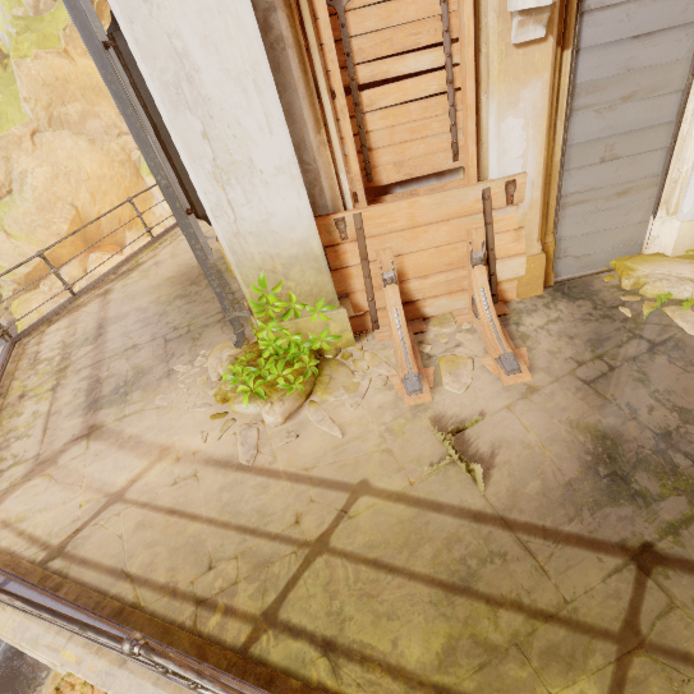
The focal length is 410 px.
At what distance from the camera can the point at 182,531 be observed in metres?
3.77

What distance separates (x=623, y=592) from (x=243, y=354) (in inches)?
174

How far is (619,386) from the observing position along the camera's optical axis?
380cm

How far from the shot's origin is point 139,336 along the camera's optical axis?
653 cm

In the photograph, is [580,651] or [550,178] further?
[550,178]

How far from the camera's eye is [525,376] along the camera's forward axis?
4.08m

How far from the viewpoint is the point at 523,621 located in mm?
2638

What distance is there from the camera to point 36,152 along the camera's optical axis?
23.2m

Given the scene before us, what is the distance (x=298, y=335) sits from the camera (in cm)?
491

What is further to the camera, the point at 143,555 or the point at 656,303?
the point at 656,303

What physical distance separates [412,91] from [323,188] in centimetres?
122

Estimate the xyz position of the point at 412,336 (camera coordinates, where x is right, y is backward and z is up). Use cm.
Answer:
(81, -495, 13)

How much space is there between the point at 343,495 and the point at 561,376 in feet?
8.12

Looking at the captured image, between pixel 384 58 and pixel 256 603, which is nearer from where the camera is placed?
pixel 256 603

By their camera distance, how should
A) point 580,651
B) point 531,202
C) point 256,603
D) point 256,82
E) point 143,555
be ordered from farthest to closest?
point 531,202 → point 143,555 → point 256,82 → point 256,603 → point 580,651

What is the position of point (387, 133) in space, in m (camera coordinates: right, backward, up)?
(0.42, -4.04, 2.13)

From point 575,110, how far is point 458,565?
4364mm

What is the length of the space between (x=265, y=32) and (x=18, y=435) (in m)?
5.40

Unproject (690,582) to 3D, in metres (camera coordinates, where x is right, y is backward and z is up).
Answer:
(2.26, -2.56, -1.54)

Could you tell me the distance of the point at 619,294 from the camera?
4.76 m

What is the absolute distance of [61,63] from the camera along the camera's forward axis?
20609 millimetres

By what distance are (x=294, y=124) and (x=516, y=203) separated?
2.45m

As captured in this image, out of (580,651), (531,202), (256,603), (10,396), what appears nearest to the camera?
(580,651)
